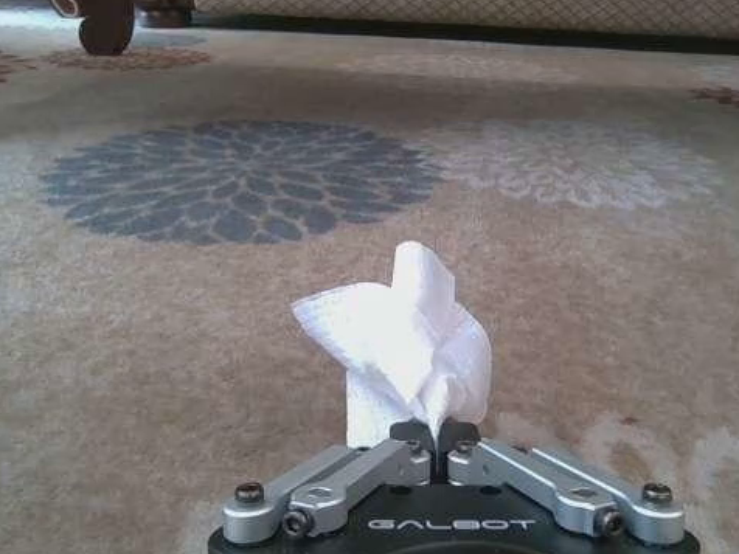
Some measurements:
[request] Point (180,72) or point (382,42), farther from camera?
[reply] point (382,42)
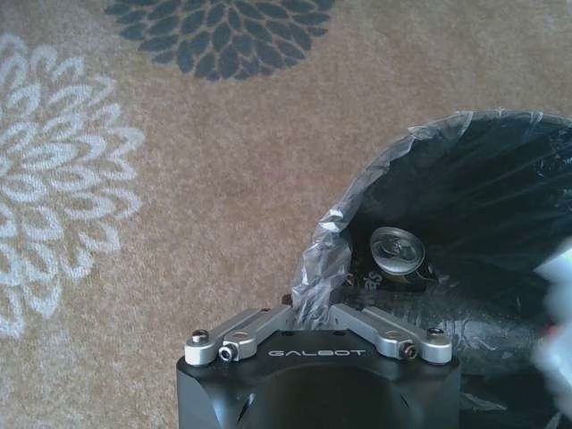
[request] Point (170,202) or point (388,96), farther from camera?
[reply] point (388,96)
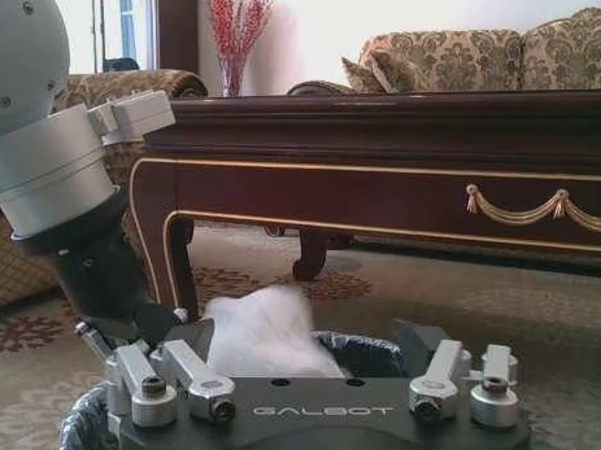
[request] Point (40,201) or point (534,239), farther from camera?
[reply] point (534,239)
